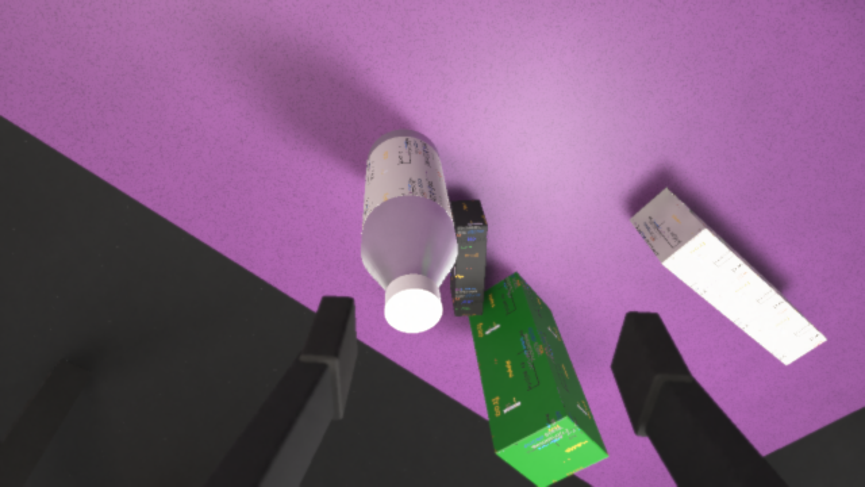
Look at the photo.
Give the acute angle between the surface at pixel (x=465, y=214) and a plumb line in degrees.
approximately 0 degrees
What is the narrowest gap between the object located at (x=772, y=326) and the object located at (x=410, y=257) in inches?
approximately 7.2 inches
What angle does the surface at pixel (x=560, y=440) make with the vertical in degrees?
approximately 90 degrees
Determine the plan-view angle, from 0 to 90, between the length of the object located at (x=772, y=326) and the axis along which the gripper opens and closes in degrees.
approximately 38 degrees
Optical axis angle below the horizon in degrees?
approximately 56 degrees
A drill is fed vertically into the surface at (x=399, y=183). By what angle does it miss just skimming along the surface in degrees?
approximately 0 degrees
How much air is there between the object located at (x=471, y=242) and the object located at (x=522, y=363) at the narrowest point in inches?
approximately 0.5 inches
